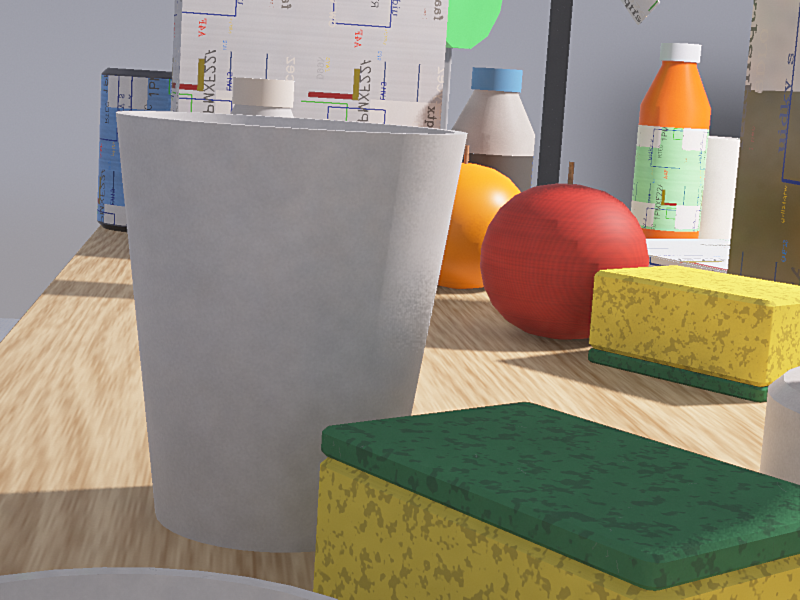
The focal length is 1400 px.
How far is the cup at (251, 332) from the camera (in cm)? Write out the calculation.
Physical size ≈ 6.9 cm
Edge pixels: (137, 326), (425, 343)
Size in the image = sqrt((425 - 137)^2 + (343 - 326)^2) = 289 px
Distance = focal length * physical size / size in the image = 1400 * 6.9 / 289 = 33.4 cm
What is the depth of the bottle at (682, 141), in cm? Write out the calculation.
Physical size ≈ 5.2 cm
Edge pixels: (637, 138), (707, 144)
Size in the image = sqrt((707 - 637)^2 + (144 - 138)^2) = 70 px
Distance = focal length * physical size / size in the image = 1400 * 5.2 / 70 = 104.0 cm
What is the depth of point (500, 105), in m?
0.83
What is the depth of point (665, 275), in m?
0.58
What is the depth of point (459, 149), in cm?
33.4
